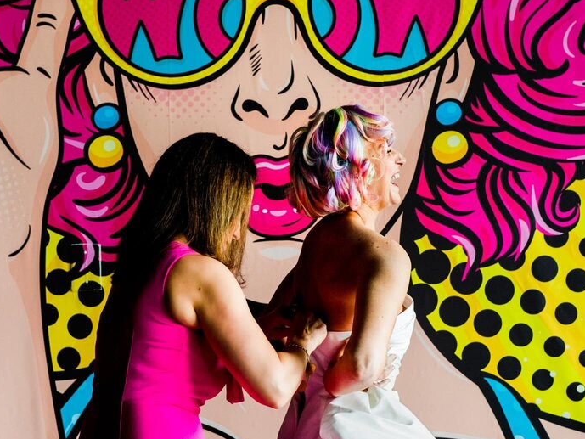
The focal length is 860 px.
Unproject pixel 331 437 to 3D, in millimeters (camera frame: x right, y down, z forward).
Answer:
(96, 540, 2157)

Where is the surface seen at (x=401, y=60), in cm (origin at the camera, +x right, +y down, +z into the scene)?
(46, -67, 359)

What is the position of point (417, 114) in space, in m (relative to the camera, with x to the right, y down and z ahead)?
(0.53, -0.45, 3.61)

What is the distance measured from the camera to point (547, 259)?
11.8 ft

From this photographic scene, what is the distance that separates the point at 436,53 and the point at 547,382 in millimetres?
1447

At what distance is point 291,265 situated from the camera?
143 inches

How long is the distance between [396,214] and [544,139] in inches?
27.5

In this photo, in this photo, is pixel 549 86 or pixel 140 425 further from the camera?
pixel 549 86

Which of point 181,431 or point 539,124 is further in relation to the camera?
point 539,124

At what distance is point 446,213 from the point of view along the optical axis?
3619mm

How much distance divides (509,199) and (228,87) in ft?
4.16

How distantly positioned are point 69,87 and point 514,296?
2.07m

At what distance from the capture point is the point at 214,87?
3.59m

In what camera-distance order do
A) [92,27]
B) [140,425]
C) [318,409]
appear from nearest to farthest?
1. [140,425]
2. [318,409]
3. [92,27]

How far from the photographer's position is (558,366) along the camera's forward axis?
11.9 ft

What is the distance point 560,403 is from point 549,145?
3.52 feet

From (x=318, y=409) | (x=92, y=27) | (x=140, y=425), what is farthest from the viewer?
(x=92, y=27)

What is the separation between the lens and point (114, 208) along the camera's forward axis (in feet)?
11.9

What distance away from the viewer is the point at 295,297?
2.48 m

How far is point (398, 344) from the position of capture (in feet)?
7.70

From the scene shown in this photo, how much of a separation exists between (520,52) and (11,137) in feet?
7.17

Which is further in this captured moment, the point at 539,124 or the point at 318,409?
the point at 539,124

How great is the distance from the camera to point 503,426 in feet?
11.9
